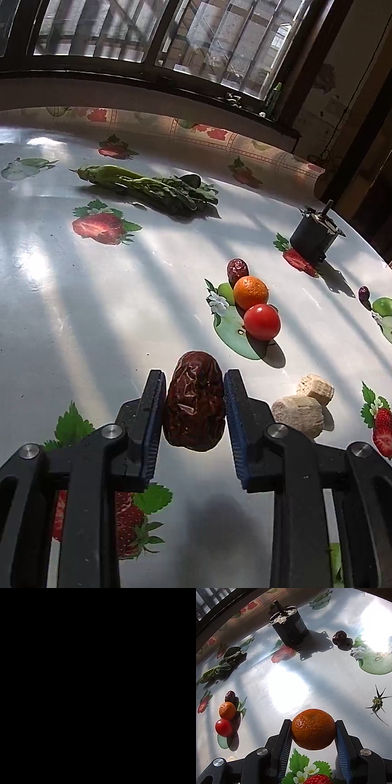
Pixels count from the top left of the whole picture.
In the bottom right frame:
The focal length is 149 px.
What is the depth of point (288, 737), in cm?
9.4
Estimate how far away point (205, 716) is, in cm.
27.6
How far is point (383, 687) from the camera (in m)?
0.15
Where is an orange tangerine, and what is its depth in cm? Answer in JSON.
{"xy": [313, 729], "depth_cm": 10.0}
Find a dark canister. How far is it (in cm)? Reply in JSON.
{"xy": [290, 628], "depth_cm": 25.5}
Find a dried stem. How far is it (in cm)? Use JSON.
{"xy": [377, 703], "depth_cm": 14.3}
